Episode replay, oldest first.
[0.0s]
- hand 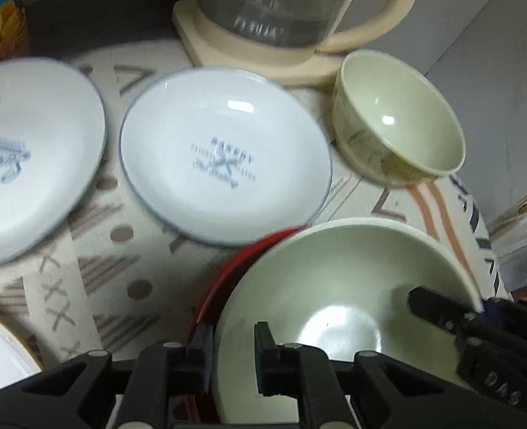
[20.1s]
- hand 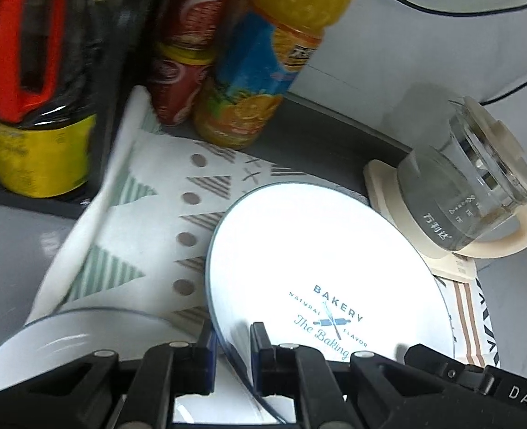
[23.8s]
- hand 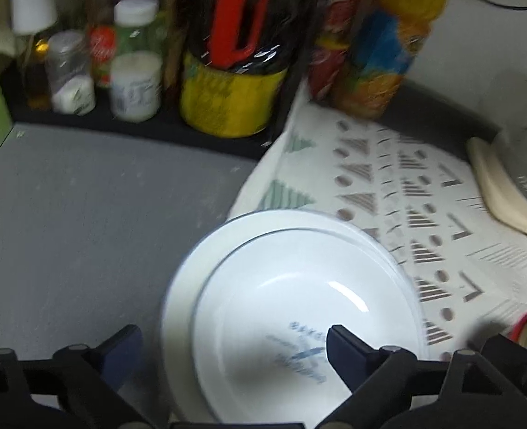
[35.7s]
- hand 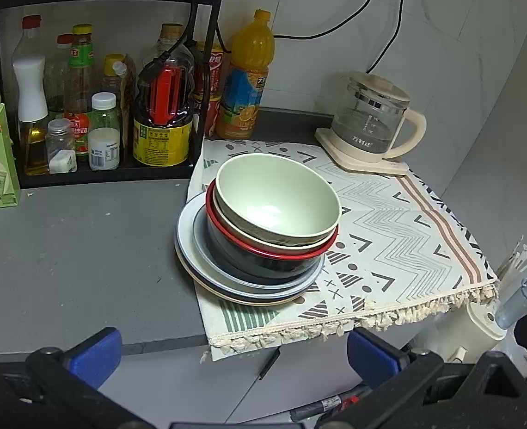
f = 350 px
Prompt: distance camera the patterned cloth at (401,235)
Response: 24.4 inches.

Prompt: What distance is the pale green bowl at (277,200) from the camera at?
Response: 18.1 inches.

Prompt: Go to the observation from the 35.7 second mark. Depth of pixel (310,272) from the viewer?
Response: 16.6 inches.

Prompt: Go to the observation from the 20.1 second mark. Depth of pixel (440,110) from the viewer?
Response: 17.7 inches.

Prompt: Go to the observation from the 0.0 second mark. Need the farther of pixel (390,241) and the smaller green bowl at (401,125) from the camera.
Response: The smaller green bowl at (401,125).

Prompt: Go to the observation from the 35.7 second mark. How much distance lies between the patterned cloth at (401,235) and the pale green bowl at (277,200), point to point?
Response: 11.7 inches.

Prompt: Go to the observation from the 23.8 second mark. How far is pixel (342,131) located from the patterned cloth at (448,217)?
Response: 6.8 inches.

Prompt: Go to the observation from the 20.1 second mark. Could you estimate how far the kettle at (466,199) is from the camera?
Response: 13.4 inches.

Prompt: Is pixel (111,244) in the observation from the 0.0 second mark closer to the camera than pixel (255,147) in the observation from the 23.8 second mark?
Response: Yes.

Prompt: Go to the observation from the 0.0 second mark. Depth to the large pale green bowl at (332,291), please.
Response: 7.8 inches.

